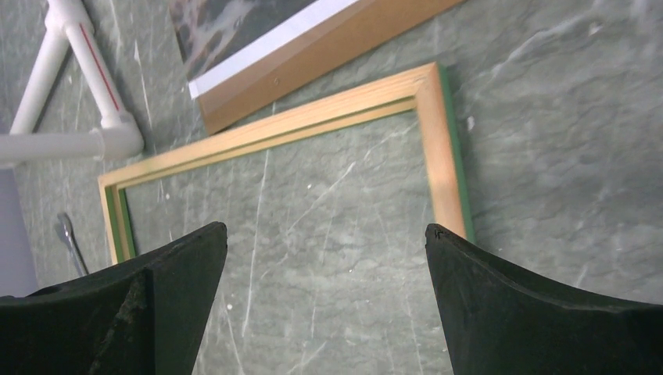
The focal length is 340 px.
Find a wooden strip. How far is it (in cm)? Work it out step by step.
Pixel: (431, 111)
Edge pixels: (425, 157), (452, 152)
Apparent span = √((452 - 425)² + (157 - 152)²) = 27 px
True span ≈ 1.5 cm
Depth = focal length · true span / apparent span = 340 · 1.5 / 27 = 18.9 cm
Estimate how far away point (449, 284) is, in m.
0.12
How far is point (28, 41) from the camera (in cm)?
52.8
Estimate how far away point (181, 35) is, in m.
0.32
